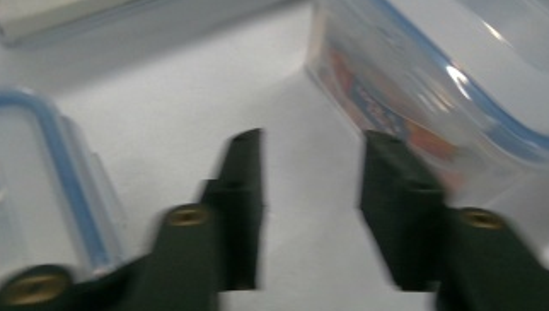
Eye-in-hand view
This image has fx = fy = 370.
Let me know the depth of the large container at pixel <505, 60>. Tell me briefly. Close to 13.8cm.
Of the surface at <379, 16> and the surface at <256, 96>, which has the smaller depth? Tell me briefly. Closer: the surface at <379, 16>
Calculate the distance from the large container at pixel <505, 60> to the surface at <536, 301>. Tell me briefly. About 11.4cm, straight-line.
